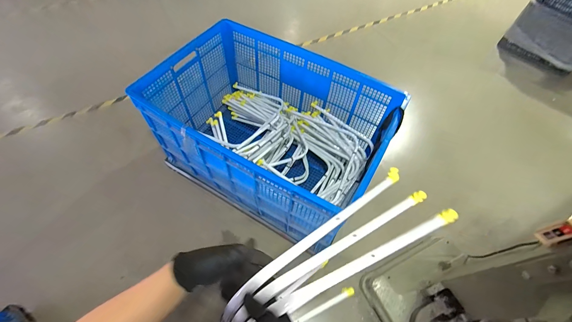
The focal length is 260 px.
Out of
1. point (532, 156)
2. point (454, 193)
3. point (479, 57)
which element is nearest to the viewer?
point (454, 193)

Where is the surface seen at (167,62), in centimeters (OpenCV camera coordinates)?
(-54.4, -45.3, 120.8)

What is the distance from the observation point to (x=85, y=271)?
5.114 feet

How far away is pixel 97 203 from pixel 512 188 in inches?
110.97

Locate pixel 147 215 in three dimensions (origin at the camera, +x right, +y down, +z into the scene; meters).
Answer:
(-0.931, 0.363, 1.772)

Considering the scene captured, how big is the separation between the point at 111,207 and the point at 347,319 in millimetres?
1539

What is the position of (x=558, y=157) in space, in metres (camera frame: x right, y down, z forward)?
(2.126, -0.031, 2.056)

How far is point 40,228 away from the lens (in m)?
1.459

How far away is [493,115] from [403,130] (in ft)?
2.228

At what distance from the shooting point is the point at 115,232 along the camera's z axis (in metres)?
1.653

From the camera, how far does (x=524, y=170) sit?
199.0 centimetres

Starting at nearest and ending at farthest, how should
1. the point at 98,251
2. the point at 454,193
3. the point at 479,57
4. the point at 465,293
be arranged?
the point at 465,293
the point at 98,251
the point at 454,193
the point at 479,57

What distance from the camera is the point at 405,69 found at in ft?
7.246

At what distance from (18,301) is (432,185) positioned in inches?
99.99

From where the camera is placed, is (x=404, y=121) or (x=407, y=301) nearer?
(x=407, y=301)

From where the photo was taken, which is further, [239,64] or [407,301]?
[239,64]

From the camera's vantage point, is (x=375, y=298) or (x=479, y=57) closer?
(x=375, y=298)

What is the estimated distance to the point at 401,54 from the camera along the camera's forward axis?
236.5 centimetres

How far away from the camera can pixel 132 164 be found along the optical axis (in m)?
1.722

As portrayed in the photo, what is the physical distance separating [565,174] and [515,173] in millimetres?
418

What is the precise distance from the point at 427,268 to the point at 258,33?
4.977ft

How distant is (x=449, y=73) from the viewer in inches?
84.43

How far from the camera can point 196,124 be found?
1644 mm
